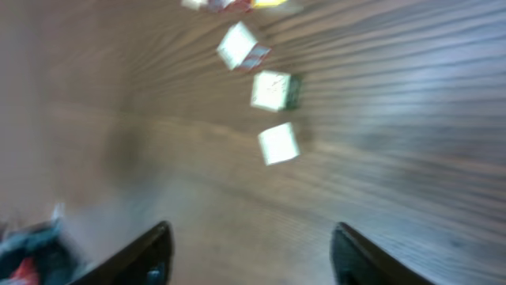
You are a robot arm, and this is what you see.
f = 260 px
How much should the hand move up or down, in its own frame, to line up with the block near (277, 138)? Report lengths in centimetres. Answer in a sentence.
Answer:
Shift 2.0 cm down.
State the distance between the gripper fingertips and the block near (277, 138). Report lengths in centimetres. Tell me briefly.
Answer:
Around 13.9 cm to the block near (277, 138).
